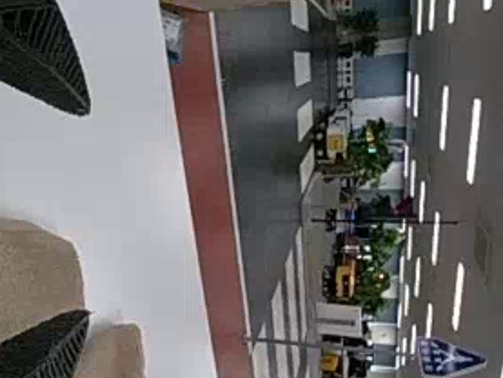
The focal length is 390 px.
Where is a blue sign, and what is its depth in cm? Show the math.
Location: (449, 362)
Opposite edges: (420, 359), (485, 359)
Size in the image = 485 - 420 = 65 px
Physical size ≈ 48.9 cm
Distance = focal length · physical size / size in the image = 390 · 48.9 / 65 = 293.4 cm
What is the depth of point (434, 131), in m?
9.009
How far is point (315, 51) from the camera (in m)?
8.975
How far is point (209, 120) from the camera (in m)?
2.905
